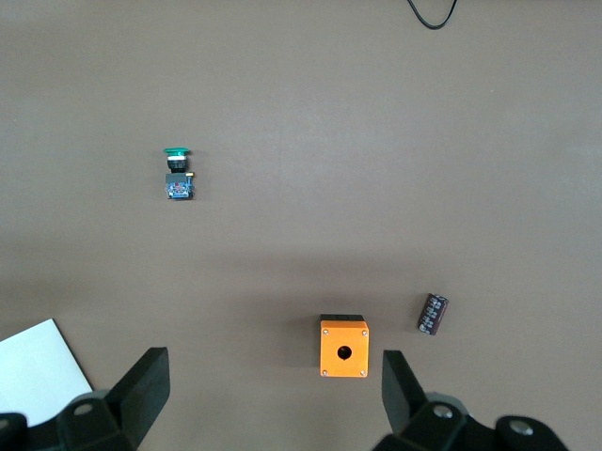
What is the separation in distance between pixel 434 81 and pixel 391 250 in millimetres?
276

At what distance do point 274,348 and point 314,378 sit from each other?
0.088 metres

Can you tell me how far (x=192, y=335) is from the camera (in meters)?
0.621

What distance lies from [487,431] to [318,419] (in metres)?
0.598

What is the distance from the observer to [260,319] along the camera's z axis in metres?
0.615

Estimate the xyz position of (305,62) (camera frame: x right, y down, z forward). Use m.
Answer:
(0.003, -0.258, 0.568)

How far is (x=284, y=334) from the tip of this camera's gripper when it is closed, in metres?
0.470

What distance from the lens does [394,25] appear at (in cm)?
55.9

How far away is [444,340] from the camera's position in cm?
61.2

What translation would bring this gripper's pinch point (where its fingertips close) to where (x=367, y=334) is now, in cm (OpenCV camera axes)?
(10.7, 10.3, 38.4)

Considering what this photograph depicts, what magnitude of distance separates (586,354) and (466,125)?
43.8 centimetres

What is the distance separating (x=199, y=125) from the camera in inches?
22.91

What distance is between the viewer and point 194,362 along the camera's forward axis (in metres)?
0.626

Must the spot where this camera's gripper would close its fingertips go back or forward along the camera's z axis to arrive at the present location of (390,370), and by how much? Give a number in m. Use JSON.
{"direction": "back", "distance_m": 0.031}

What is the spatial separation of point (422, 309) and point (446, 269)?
0.078 meters

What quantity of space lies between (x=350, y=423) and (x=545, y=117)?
23.63 inches

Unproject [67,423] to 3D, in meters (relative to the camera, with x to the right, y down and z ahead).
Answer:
(-0.066, 0.055, 0.101)

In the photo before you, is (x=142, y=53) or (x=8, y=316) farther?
(x=8, y=316)

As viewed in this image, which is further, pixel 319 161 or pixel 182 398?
pixel 182 398

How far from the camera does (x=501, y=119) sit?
1.874 ft

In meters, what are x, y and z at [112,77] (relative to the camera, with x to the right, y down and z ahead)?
(-0.305, -0.239, 0.577)

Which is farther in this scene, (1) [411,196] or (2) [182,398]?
(2) [182,398]

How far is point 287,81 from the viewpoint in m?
0.572

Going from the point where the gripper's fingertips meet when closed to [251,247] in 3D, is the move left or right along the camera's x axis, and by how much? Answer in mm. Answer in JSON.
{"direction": "left", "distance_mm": 75}

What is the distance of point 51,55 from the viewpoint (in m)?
0.575
